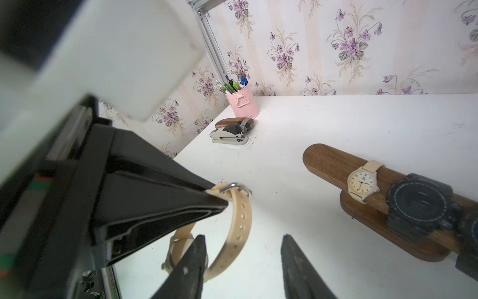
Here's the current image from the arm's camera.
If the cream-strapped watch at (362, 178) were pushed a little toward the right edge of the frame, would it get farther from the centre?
yes
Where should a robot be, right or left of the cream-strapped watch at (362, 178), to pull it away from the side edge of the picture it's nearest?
left
